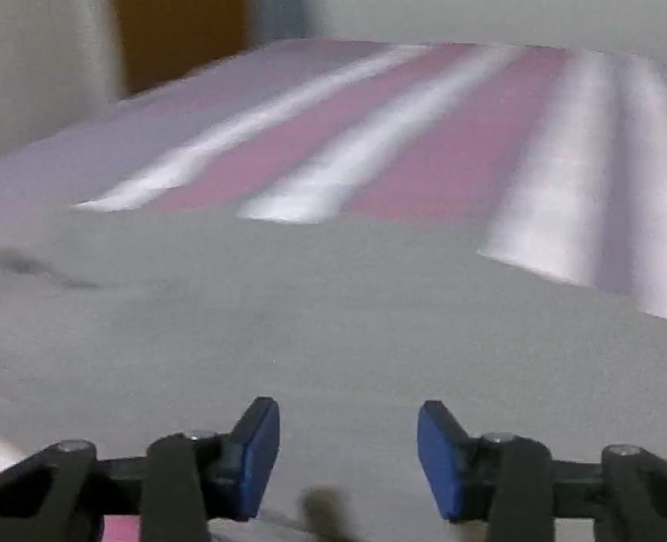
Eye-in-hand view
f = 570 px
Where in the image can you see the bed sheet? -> column 634, row 155
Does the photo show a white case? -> No.
